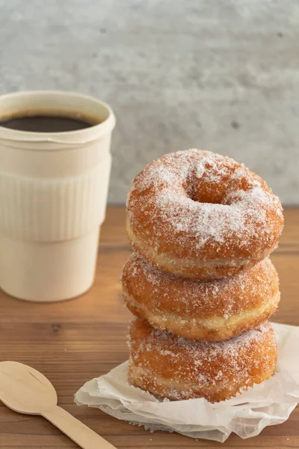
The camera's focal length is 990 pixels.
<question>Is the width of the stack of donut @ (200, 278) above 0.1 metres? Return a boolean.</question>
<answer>False</answer>
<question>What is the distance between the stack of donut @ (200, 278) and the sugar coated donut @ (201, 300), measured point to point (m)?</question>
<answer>Best guess: 0.013 metres.</answer>
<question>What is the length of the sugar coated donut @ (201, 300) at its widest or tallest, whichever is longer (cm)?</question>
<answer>Probably 8.4 centimetres.</answer>
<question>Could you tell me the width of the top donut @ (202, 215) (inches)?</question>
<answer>Looks like 3.3 inches.</answer>
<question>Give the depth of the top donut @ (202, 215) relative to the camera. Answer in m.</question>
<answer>0.519 metres, roughly.</answer>
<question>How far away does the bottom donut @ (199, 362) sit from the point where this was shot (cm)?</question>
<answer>I'd say 54.3 centimetres.</answer>
